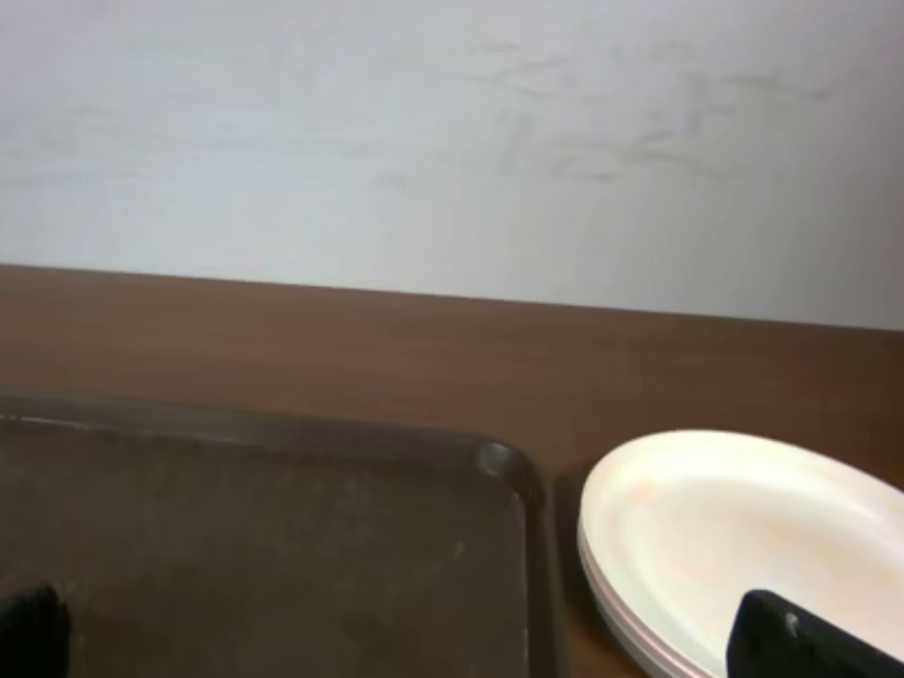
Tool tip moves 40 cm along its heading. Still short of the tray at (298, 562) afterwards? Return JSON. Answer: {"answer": false}
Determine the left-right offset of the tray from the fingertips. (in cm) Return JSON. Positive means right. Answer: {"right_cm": -5}
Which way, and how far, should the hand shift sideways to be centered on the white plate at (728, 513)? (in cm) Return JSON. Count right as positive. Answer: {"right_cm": 17}
